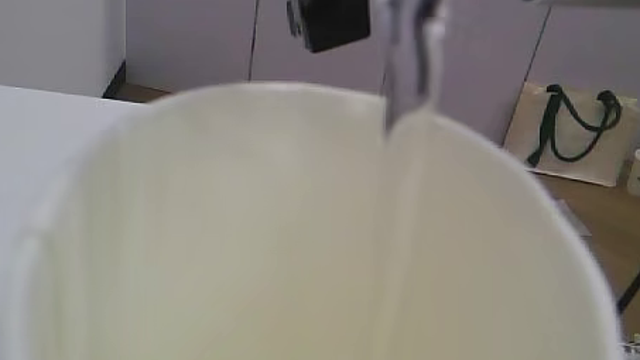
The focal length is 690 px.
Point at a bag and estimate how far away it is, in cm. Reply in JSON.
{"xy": [568, 132], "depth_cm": 215.2}
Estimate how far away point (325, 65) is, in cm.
215.7
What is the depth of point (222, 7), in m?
2.092
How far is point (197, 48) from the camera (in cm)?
216.7
